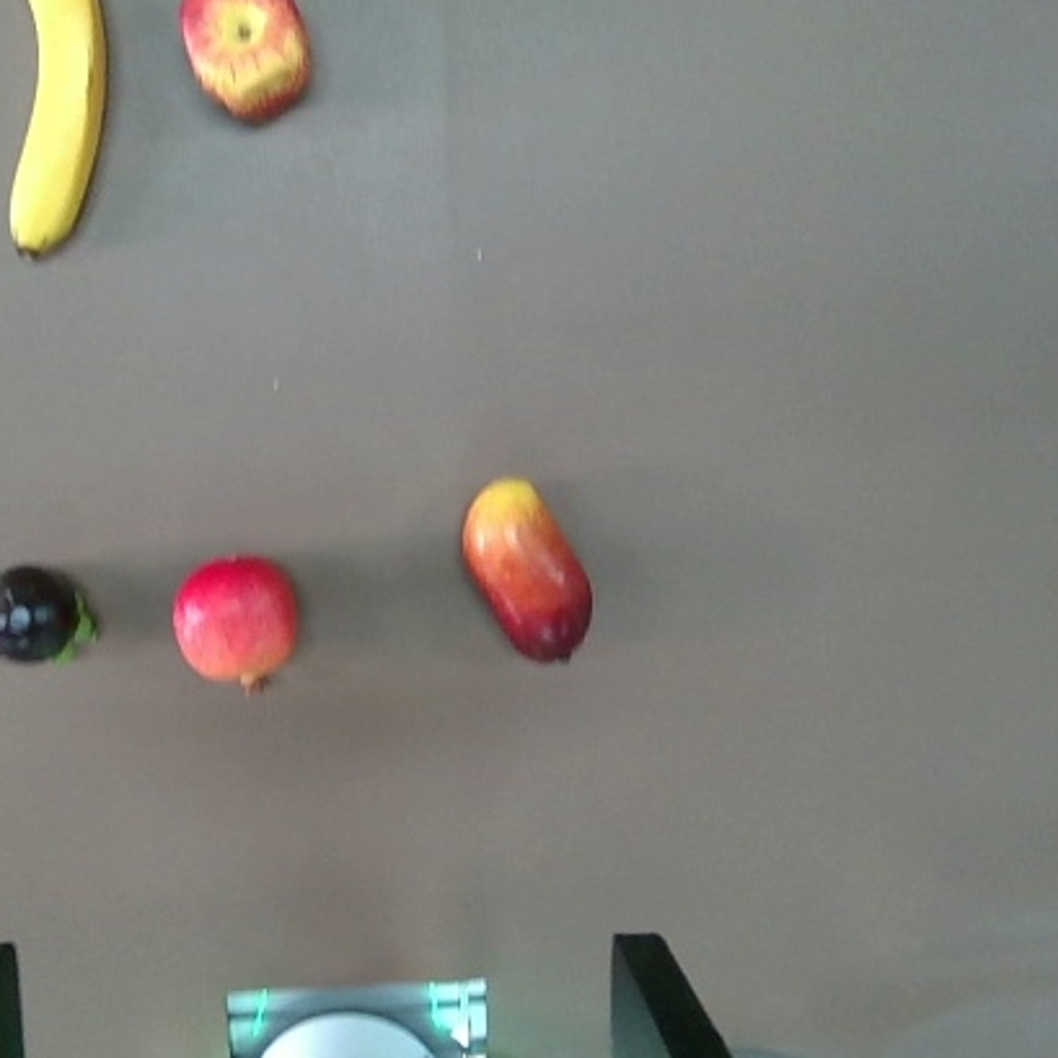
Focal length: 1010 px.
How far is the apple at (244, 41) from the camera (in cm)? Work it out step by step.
True size ~ 6.6 cm
Edges: (192, 68), (301, 14)
Size in pixels = sqrt((301 - 192)**2 + (68 - 14)**2) = 122 px
Depth = focal length * true size / size in pixels = 1010 * 6.6 / 122 = 54.6 cm
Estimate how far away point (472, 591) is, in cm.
67.5
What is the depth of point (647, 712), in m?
0.704
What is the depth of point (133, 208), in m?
0.599
